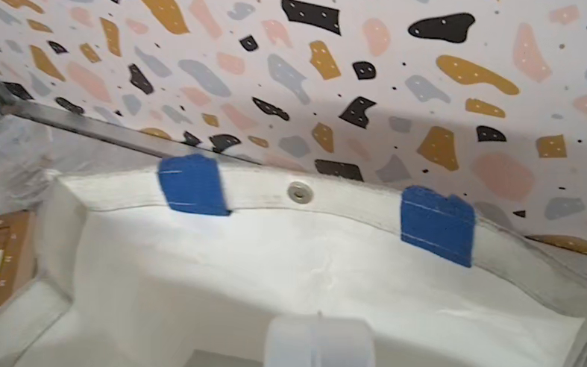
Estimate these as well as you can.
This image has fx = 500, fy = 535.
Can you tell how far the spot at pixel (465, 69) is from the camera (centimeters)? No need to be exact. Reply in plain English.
The depth of the spot at pixel (465, 69) is 39cm.
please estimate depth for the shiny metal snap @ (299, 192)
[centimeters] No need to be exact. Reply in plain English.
The shiny metal snap @ (299, 192) is at a depth of 30cm.
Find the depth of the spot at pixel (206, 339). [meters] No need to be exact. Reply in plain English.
The estimated depth of the spot at pixel (206, 339) from the camera is 0.45m.
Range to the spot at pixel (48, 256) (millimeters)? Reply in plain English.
The range from the camera to the spot at pixel (48, 256) is 282mm.
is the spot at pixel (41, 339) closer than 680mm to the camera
Yes
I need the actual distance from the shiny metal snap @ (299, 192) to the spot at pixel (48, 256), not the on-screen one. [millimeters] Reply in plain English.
The shiny metal snap @ (299, 192) and the spot at pixel (48, 256) are 141mm apart.
